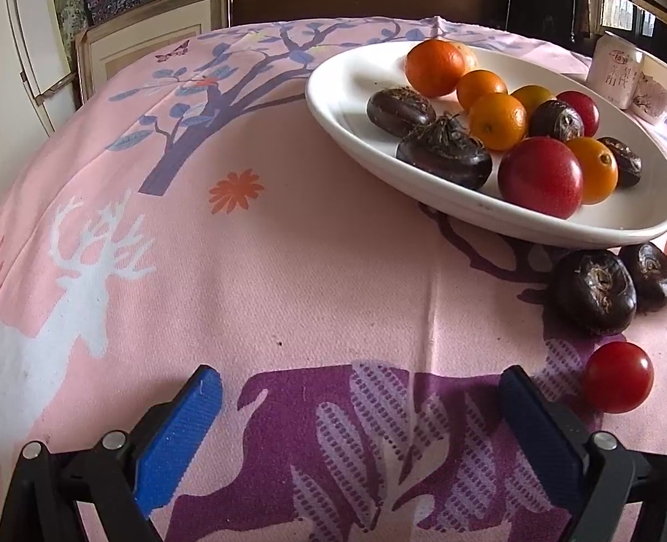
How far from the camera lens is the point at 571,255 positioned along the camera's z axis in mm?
119

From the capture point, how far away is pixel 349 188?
0.17 m

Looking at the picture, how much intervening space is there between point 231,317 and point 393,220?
0.09 metres

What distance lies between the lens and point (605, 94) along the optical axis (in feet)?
0.85

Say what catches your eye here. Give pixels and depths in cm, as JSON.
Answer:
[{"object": "white oval plate", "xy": [342, 107], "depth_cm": 19.9}, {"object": "small red tomato", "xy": [618, 377], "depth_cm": 8.2}]

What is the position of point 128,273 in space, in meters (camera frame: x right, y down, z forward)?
(-0.104, 0.001, 0.148)

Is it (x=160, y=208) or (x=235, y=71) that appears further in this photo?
(x=235, y=71)

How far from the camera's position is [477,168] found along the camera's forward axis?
13.4 cm

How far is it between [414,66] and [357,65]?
0.05m

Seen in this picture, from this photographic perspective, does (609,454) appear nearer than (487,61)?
Yes

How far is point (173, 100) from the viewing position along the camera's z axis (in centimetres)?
26.9

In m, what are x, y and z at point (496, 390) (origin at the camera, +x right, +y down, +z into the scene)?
(0.058, 0.043, 0.107)

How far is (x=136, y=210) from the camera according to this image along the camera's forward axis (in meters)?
0.17

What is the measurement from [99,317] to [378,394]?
0.13m

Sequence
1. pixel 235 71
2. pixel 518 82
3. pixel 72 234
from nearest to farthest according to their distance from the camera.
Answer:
pixel 72 234 → pixel 518 82 → pixel 235 71

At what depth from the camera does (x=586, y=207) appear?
148 mm

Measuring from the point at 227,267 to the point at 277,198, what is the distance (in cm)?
4.6

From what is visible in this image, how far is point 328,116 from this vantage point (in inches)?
5.73
